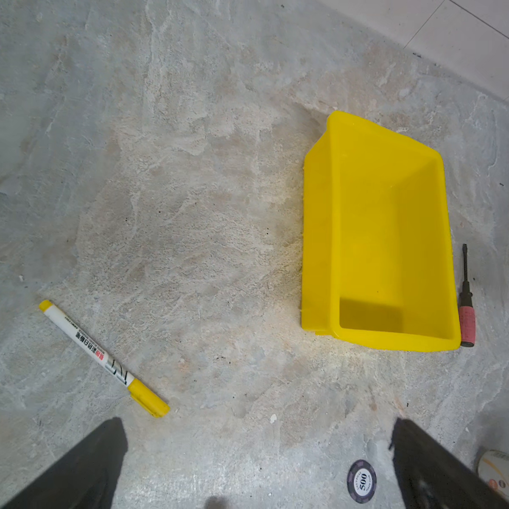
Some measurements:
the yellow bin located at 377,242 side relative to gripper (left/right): Right.
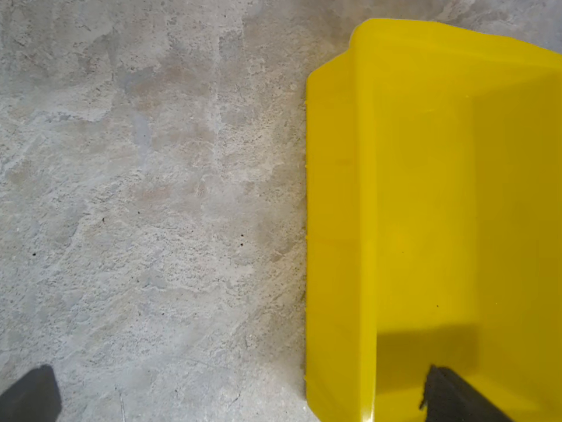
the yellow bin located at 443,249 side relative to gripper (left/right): Right.
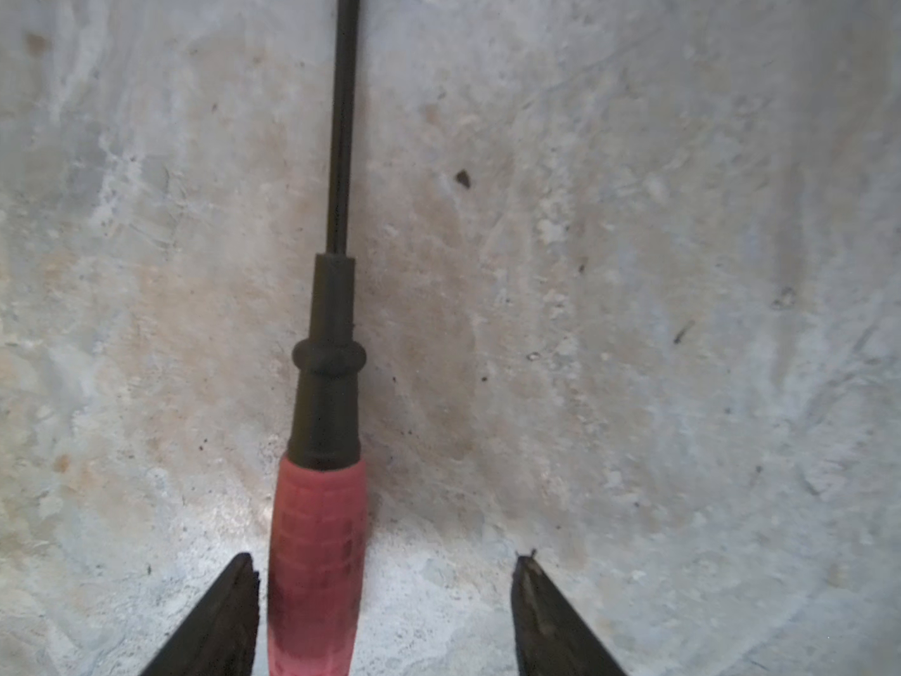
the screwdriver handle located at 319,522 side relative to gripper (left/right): Left.
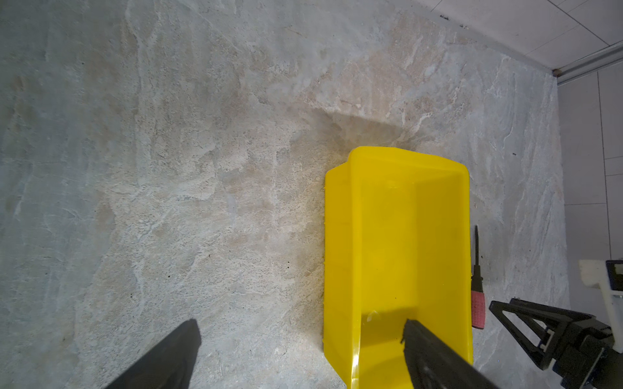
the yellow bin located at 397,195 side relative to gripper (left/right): Right.
